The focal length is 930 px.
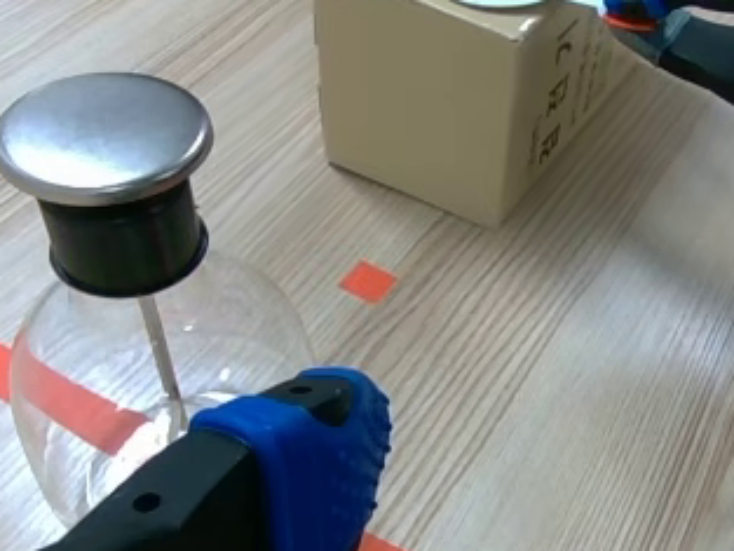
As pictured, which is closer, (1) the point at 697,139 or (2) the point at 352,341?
(2) the point at 352,341

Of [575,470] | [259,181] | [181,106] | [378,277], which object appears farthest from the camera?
[259,181]

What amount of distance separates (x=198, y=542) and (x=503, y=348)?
299mm

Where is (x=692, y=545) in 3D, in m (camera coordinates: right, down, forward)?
(0.117, 0.097, 0.313)

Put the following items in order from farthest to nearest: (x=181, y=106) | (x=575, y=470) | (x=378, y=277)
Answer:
(x=378, y=277) > (x=575, y=470) > (x=181, y=106)

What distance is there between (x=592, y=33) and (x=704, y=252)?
11.5 cm

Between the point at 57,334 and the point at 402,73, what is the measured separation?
19.9cm

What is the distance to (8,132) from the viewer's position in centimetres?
23.6

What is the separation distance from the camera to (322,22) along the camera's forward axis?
42.0cm

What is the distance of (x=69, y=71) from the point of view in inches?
20.90

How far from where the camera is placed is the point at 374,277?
0.41m

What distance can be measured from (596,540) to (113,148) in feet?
0.67

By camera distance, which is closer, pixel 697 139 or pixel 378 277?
pixel 378 277

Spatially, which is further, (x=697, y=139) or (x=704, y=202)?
(x=697, y=139)

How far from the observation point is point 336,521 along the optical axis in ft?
0.40

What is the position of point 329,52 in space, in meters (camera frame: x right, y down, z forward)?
(-0.015, -0.098, 0.429)

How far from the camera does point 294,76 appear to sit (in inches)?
20.68

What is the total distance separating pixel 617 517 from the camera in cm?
32.4

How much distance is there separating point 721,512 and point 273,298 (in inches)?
7.09

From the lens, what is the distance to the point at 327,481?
11.7 cm

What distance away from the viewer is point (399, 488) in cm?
33.8

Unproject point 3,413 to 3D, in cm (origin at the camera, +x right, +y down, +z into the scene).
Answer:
(-13.6, 5.4, 37.2)

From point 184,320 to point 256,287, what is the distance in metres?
0.03
